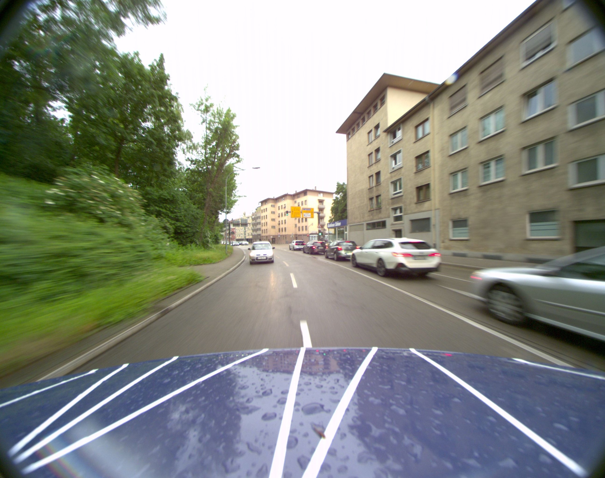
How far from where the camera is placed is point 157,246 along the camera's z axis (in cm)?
1173

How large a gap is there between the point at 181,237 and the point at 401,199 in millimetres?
21931

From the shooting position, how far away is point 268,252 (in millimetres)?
14756

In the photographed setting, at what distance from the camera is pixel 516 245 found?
11.8 m

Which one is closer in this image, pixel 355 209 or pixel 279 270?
pixel 279 270

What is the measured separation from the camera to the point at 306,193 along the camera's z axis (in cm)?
7107

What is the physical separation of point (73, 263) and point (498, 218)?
61.8 feet

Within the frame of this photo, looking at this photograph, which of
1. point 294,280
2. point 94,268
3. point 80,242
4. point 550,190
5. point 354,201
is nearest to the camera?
point 94,268

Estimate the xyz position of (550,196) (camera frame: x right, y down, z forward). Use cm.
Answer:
(1204, -218, 1037)

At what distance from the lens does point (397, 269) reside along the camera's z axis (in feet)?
24.1

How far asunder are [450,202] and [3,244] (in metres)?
20.5

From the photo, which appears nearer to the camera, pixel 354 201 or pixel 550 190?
pixel 550 190

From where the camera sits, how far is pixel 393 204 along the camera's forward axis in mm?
22256

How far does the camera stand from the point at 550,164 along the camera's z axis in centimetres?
1055

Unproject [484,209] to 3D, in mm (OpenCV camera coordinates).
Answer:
(11456, -2048, 13467)

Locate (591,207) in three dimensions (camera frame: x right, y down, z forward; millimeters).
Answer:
(12284, -1440, 9073)

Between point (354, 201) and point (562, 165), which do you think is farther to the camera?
point (354, 201)

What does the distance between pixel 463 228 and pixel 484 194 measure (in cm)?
262

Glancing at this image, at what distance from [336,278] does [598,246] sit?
11264 mm

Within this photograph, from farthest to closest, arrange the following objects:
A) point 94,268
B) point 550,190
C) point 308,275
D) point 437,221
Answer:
point 437,221, point 550,190, point 308,275, point 94,268

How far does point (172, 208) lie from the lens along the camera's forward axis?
2008 centimetres

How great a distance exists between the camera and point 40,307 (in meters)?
3.66

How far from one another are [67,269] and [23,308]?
4.19ft
